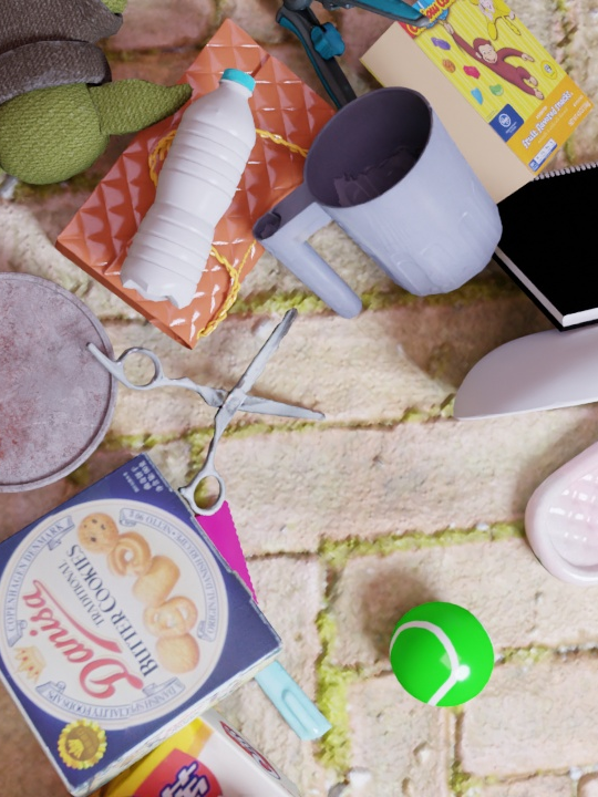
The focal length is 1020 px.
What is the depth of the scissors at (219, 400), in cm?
62.7
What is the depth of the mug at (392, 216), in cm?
61.7
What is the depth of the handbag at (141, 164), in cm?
63.1
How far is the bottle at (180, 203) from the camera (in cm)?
57.6
